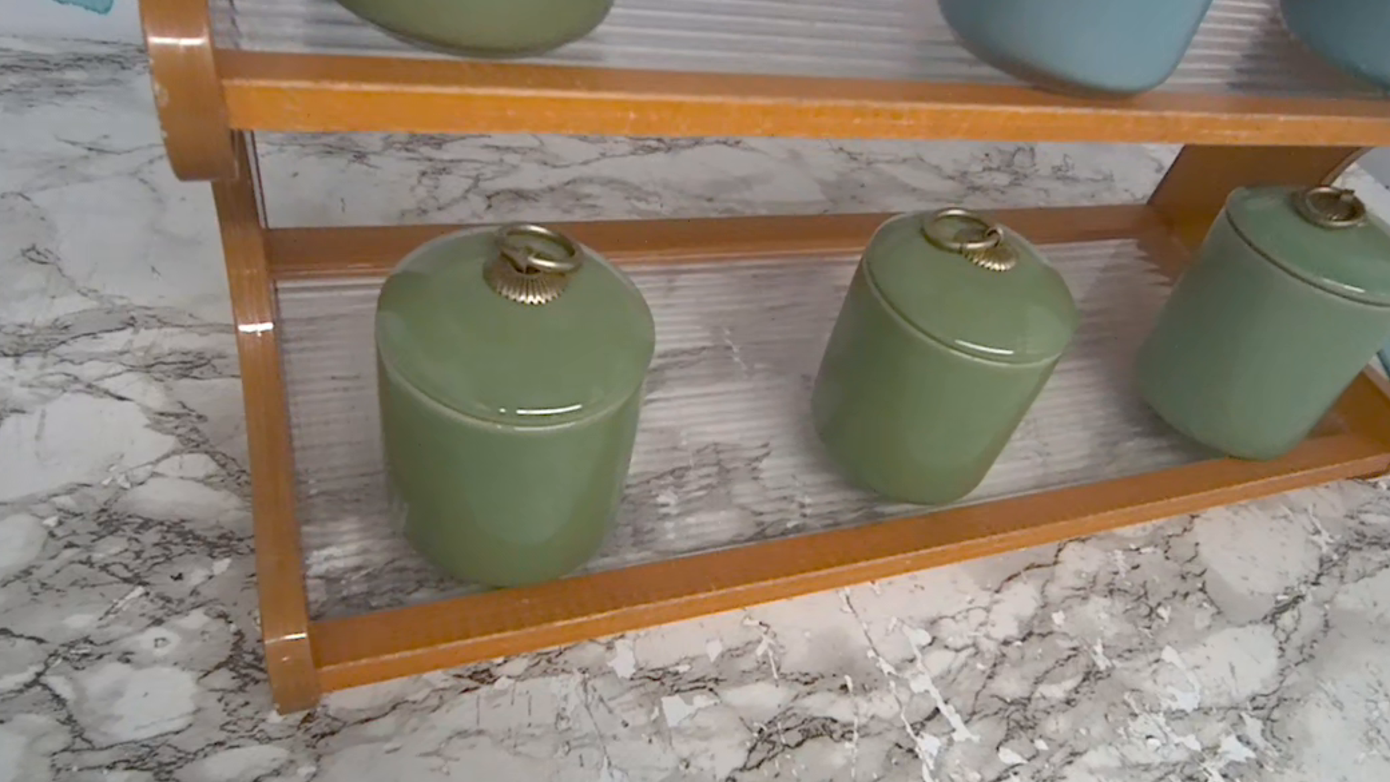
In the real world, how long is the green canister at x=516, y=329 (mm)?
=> Maybe 96 millimetres.
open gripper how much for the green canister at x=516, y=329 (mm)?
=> My estimate is 68 millimetres.
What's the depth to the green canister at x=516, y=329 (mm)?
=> 227 millimetres from the camera.
